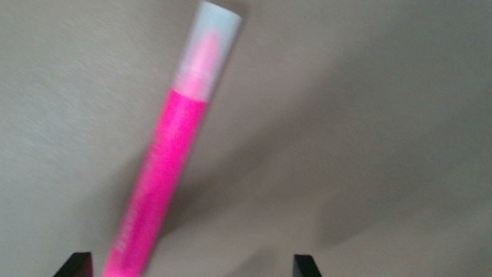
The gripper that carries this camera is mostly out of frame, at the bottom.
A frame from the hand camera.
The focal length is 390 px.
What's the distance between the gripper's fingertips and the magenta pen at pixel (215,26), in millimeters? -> 100 millimeters
